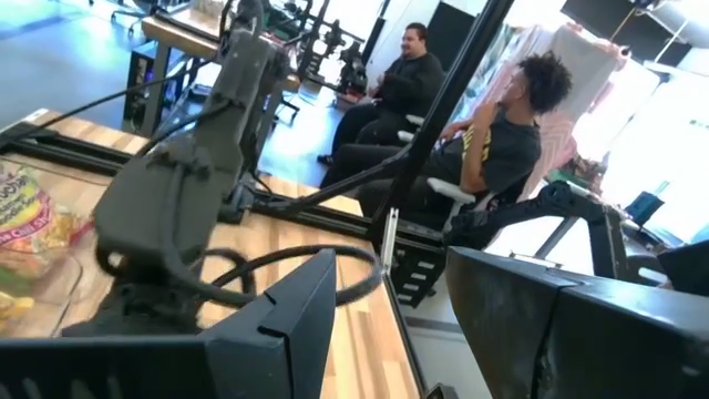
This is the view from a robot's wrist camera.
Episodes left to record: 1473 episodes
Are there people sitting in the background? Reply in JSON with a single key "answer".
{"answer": "yes"}
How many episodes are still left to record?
There are 1473 episodes left to record.
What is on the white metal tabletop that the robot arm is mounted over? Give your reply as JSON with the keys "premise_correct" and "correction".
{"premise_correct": false, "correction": "The tabletop is light brown wood, not white metal."}
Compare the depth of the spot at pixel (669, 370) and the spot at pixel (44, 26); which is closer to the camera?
the spot at pixel (669, 370)
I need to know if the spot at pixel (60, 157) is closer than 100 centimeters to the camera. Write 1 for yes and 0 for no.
1
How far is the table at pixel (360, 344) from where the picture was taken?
60.4 centimeters
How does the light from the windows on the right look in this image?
Very bright and overexposed
